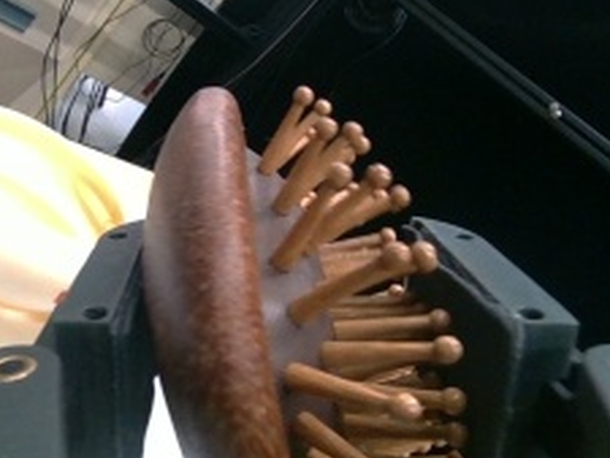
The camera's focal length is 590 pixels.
Give me the difference in range between the spot at pixel (9, 223) and the spot at pixel (500, 326), the first being farther. A rough figure will do. Say it as you would aloud. Answer: Four inches
Give me the difference in range between the spot at pixel (576, 126) and the spot at pixel (475, 453), the first being farther. A rough figure will do. Say it as you would aloud. Answer: Forty-three inches
Give me the difference in range between the spot at pixel (481, 14) and the spot at pixel (71, 307), the first being farther. A rough figure will do. Say it as you would aloud. Answer: Fifty-two inches
Where along the depth axis is the spot at pixel (109, 383), counting from the camera? A rough figure will do. Say it as you would aloud. Answer: Three inches
So how far is the spot at pixel (481, 14) from the spot at pixel (475, 453)? A rough figure will do. Say it as you would aloud. Answer: Fifty-seven inches
